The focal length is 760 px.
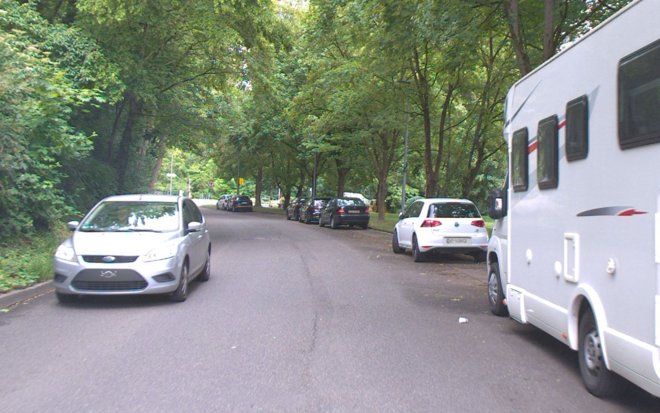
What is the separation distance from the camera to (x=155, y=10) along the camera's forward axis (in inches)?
747

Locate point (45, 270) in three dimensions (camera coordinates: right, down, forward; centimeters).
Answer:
(-440, 94, 1211)

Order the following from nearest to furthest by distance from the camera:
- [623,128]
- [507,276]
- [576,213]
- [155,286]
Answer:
[623,128] → [576,213] → [507,276] → [155,286]

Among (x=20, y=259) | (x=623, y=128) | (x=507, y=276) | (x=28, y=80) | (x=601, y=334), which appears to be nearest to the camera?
(x=623, y=128)

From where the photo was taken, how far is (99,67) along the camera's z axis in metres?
18.2

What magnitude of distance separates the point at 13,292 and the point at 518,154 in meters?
7.08

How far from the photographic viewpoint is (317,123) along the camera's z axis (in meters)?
39.8

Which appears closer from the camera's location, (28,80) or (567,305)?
(567,305)

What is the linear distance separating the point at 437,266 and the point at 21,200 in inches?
341

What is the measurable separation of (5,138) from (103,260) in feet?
11.3

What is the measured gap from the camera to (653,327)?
475cm

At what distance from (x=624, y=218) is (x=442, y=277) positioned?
9.22 meters

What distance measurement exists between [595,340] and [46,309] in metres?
7.36

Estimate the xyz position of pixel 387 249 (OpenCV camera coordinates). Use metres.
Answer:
(1.70, 1.18, 22.10)

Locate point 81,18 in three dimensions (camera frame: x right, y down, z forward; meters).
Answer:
(-6.40, -4.65, 19.97)

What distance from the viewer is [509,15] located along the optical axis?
1883cm

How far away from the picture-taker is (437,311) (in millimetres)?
10042

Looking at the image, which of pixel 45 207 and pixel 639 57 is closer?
pixel 639 57

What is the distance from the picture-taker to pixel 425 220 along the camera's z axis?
17.7 metres

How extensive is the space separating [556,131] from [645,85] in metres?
1.87

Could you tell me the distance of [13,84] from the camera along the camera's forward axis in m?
11.9

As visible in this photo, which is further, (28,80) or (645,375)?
(28,80)

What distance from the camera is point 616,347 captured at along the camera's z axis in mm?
5477
